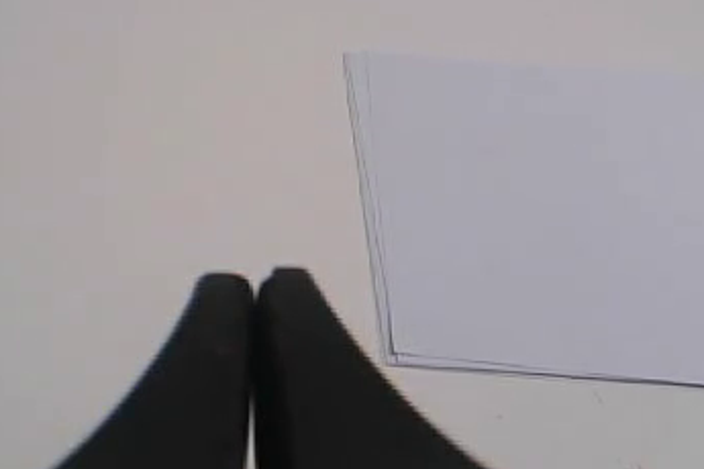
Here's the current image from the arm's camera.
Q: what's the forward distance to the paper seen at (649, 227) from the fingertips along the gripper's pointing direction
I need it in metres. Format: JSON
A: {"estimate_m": 0.278}
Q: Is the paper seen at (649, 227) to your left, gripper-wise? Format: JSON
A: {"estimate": false}
